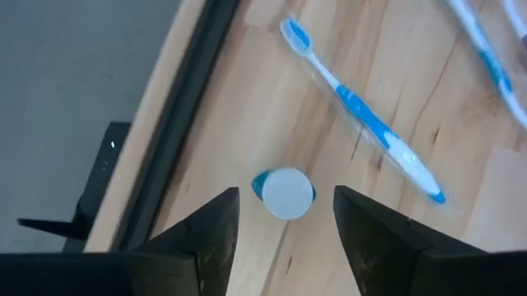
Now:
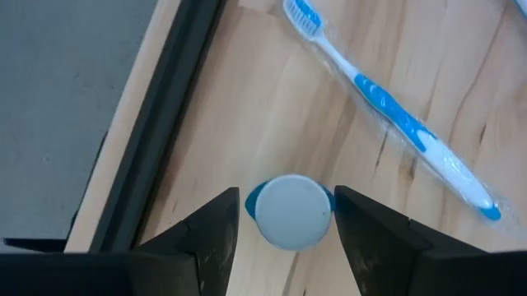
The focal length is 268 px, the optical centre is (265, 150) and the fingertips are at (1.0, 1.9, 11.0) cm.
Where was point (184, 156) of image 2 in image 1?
[196, 147]
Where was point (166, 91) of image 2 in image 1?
[184, 94]
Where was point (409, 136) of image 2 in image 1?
[378, 136]
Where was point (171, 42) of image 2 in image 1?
[190, 51]
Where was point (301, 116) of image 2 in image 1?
[292, 117]
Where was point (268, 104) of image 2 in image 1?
[265, 107]
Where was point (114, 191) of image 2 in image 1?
[139, 180]
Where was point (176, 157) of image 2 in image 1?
[189, 147]
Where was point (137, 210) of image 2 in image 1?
[157, 193]
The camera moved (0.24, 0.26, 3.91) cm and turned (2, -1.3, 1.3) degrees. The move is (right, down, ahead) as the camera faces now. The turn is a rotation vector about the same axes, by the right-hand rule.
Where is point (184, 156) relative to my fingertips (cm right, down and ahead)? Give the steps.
Match in image 1: (196, 147)
Lens distortion: small
With the camera's turn undone = (196, 147) rotated by (-2, 1.3, -1.3) degrees = (202, 158)
Parallax in x = 202 - 184 = 18 px
Pixels from centre = 202 - 265 = -63 px
Depth = (focal length * move right - pixels from centre * move ahead) / parallax = (268 * 0.24 - (-63) * 3.91) / 18 = (64.32 - (-246.33)) / 18 = 310.65 / 18 = 17.3 cm
Right of the camera = (x - centre x) * depth / focal length = (184 - 265) * 17.3 / 268 = -5.2 cm
Down from the camera = (y - centre y) * depth / focal length = (156 - 150) * 17.3 / 268 = 0.4 cm
Offset = (right, down, depth) - fingertips = (-5.2, 0.4, 17.3) - (1.0, 1.9, 11.0) = (-6.2, -1.5, 6.3) cm
Would the fingertips close on that exact spot? no
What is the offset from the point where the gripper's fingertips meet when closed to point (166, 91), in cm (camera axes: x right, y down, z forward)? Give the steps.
Match in image 1: (184, 94)
Lens distortion: small
With the camera's turn undone = (184, 94) rotated by (-2, 1.3, -1.3) degrees = (190, 106)
Parallax in x = 190 - 166 = 24 px
Pixels from centre = 190 - 265 = -75 px
Depth = (focal length * move right - pixels from centre * move ahead) / parallax = (268 * 0.24 - (-75) * 3.91) / 24 = (64.32 - (-293.25)) / 24 = 357.57 / 24 = 14.9 cm
Right of the camera = (x - centre x) * depth / focal length = (166 - 265) * 14.9 / 268 = -5.5 cm
Down from the camera = (y - centre y) * depth / focal length = (91 - 150) * 14.9 / 268 = -3.3 cm
Offset = (right, down, depth) - fingertips = (-5.5, -3.3, 14.9) - (1.0, 1.9, 11.0) = (-6.5, -5.2, 3.9) cm
Would the fingertips close on that exact spot? no
